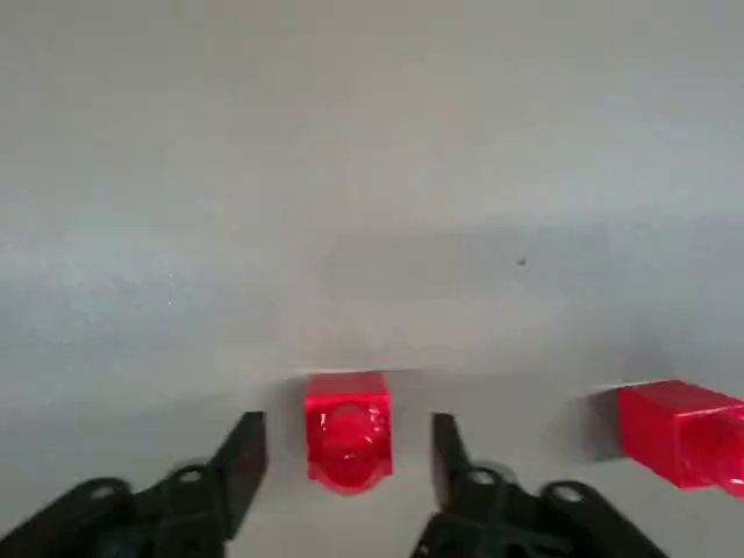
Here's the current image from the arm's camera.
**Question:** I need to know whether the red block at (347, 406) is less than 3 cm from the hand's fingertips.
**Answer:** Yes

